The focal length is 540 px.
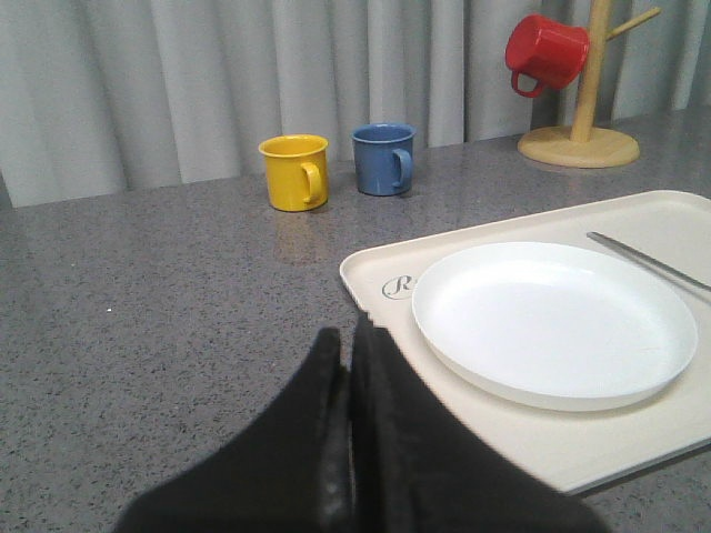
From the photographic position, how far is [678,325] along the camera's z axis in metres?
0.362

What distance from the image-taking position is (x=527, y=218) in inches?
20.95

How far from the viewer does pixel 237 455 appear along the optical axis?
7.0 centimetres

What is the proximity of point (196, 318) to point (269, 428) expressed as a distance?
1.214 ft

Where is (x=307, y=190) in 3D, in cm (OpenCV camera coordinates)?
(-5.4, -5.6, 59.2)

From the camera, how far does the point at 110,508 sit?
27.9 centimetres

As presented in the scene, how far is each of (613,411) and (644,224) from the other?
0.896 ft

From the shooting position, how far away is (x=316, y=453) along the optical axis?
0.070 metres

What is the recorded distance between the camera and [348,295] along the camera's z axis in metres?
0.445

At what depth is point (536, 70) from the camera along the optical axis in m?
0.648

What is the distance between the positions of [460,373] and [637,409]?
10.1 centimetres

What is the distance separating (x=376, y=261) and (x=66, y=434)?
0.267 meters

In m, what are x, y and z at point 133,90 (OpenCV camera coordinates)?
(-0.266, -0.181, 0.655)

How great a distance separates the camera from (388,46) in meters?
0.703

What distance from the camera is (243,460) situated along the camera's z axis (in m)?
0.068

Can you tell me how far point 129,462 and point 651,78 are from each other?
0.878 m

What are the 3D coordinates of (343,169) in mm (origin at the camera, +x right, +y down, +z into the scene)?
(-17, -97, 728)

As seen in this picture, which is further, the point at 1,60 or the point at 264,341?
the point at 1,60

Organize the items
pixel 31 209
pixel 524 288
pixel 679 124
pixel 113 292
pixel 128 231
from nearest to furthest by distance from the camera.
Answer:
pixel 524 288, pixel 113 292, pixel 128 231, pixel 31 209, pixel 679 124

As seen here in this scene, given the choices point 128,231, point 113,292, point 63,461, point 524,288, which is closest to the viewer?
point 63,461

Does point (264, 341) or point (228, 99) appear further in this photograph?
point (228, 99)

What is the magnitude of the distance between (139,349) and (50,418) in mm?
73
